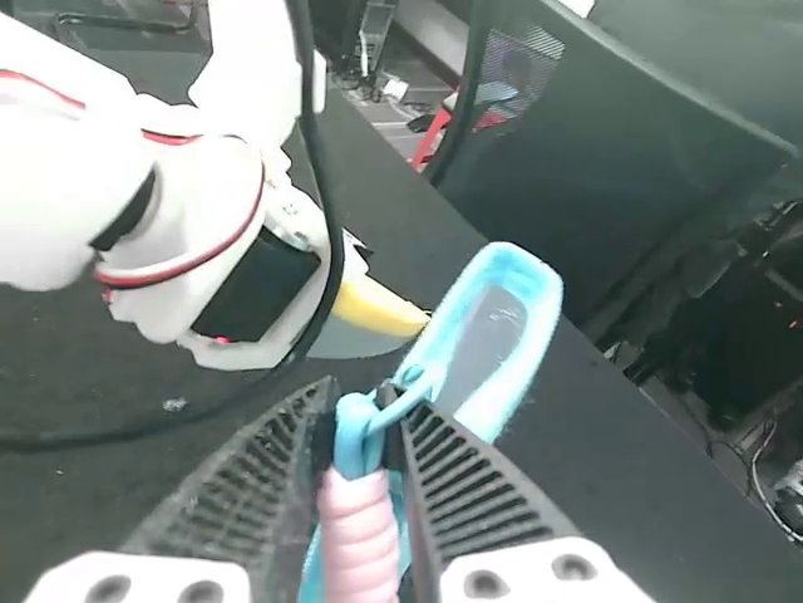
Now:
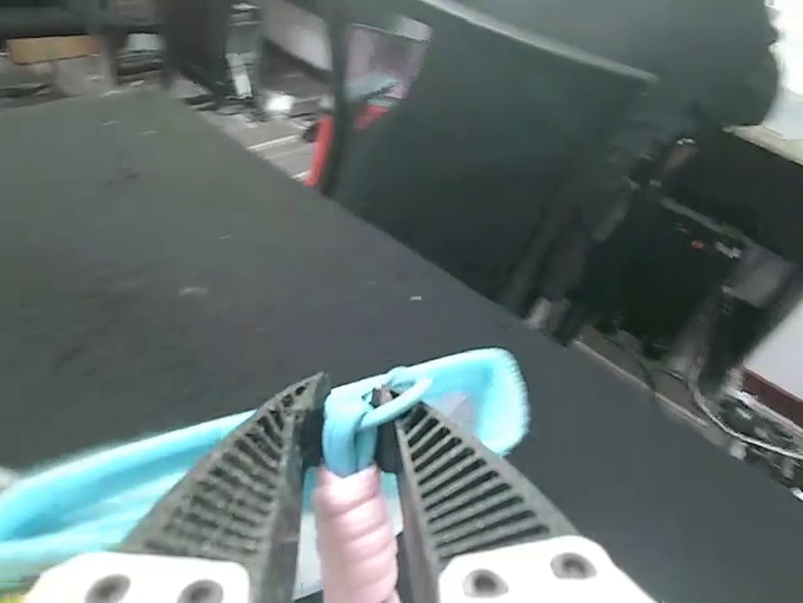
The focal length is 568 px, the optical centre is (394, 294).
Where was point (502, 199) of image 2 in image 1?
[602, 229]
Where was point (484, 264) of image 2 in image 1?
[567, 289]
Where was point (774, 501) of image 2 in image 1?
out of view
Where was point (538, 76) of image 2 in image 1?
[671, 117]
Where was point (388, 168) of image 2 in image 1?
[495, 175]
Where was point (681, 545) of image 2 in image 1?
out of view
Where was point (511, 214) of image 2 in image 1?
[607, 246]
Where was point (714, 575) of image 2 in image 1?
out of view
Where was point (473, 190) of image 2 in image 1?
[575, 214]
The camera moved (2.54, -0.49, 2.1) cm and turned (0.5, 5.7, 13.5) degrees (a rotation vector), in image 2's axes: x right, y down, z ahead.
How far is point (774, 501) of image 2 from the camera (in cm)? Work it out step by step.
In image 1: out of view, so can't triangulate
Depth ≈ 41.3 cm
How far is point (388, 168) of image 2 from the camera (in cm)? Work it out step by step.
In image 1: (495, 175)
Lens distortion: small
Without the rotation = (495, 175) rotated by (-0.5, -5.7, -13.5) degrees = (408, 168)
Parallax in x = 408 − 388 = 20 px
Pixels from centre = 408 − 394 = 14 px
Depth = (focal length × move right − pixels from centre × move ahead) / parallax = (568 × 2.54 − 14 × 2.1) / 20 = (1442.72 − 29.4) / 20 = 1413.32 / 20 = 70.7 cm
